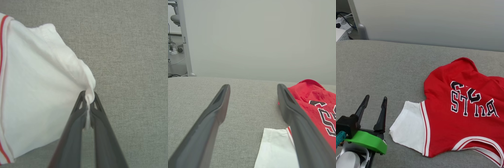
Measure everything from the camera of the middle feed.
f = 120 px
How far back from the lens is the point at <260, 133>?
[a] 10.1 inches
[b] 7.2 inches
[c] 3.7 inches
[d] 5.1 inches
a
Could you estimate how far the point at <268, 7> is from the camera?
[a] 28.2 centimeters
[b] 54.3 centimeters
b
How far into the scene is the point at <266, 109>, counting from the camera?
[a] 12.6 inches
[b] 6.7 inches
a
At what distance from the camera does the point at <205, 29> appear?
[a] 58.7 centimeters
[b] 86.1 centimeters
a
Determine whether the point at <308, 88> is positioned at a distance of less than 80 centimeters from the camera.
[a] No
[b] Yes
b
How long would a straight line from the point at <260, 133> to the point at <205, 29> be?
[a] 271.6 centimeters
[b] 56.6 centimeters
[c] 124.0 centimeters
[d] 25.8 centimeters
b
